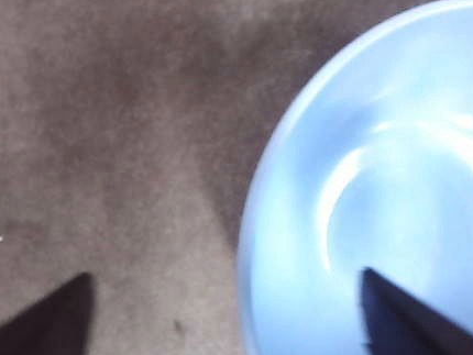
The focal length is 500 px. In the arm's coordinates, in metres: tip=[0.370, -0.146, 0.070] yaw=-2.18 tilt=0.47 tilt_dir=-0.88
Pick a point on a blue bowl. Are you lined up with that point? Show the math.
Blue bowl: at (416, 164)
Where the gripper would land: (232, 284)
Error right in the image ≈ 0.068 m
Error up in the image ≈ 0.034 m
Image right, in the arm's axes = (cos(yaw), sin(yaw)) = (cos(-2.18), sin(-2.18)) = (-0.572, -0.820)
Image up, in the arm's axes = (-sin(yaw), cos(yaw)) = (0.820, -0.572)
Move = error right × image right + error up × image up = 0.068 × (-0.572, -0.820) + 0.034 × (0.820, -0.572) = (-0.011, -0.075) m
Target = tip + move = (0.370, -0.146) + (-0.011, -0.075) = (0.359, -0.221) m
Distance to move = √((-0.011)² + (-0.075)²) = 0.076 m
Lined up (within 0.02 m)? 0.076 ≥ 0.02, so no
